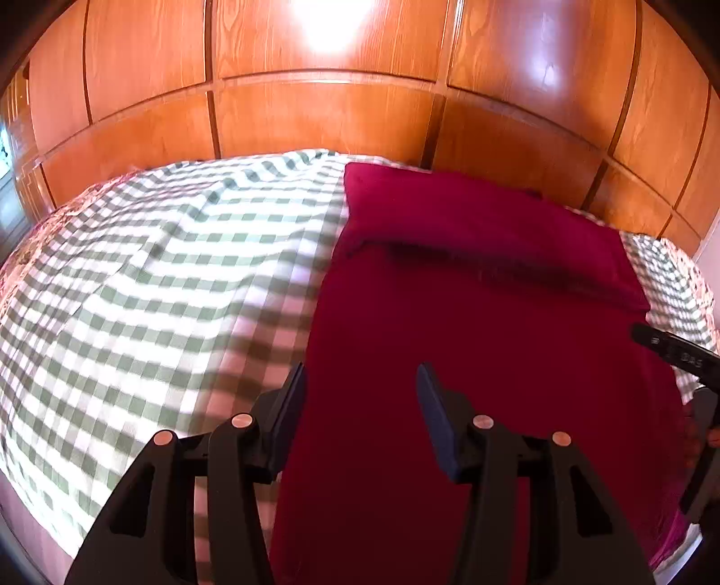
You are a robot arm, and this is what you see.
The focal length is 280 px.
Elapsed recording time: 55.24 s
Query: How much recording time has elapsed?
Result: The elapsed recording time is 55.24 s.
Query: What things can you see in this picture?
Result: I can see a bed with a green and white checked sheet, a dark red cloth, shiny wood panelling, black gripper fingers and part of another black device at the right.
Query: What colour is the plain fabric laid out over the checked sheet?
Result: It is a deep red, close to maroon.
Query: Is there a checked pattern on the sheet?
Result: Yes, the sheet has a checked pattern.
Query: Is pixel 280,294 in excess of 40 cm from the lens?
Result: No
